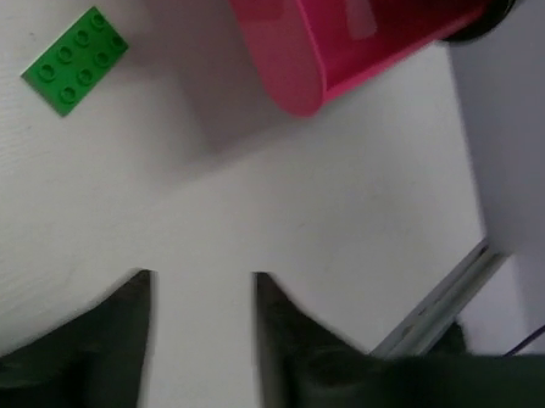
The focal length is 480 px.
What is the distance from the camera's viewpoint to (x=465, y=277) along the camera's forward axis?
26.26 inches

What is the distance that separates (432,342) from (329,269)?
0.206 m

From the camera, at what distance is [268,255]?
39.2cm

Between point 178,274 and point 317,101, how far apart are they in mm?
160

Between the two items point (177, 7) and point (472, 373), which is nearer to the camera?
point (472, 373)

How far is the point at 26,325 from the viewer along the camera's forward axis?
250 mm

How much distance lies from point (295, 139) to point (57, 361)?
364 mm

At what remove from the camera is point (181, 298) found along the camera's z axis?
1.073 ft

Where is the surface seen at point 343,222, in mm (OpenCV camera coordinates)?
(67, 18, 468)

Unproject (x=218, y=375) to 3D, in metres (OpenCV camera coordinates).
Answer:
(-0.040, 0.128, 0.348)

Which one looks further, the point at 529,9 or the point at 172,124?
the point at 529,9

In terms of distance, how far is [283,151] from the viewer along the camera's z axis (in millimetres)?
411

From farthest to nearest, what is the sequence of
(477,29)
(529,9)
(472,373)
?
(529,9), (477,29), (472,373)

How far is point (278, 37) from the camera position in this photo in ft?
0.769

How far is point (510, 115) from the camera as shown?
2.232 feet

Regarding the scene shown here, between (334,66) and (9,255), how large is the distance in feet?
0.674

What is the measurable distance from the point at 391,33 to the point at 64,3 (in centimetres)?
19.4

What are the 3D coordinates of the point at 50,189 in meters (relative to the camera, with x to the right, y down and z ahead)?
(-0.128, -0.009, 0.265)

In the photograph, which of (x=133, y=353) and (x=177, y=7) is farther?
(x=177, y=7)

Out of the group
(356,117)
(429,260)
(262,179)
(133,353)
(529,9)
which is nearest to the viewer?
(133,353)

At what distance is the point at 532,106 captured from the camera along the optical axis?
66.2 centimetres

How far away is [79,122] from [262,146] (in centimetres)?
15.6

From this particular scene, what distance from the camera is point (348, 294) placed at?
46.7cm
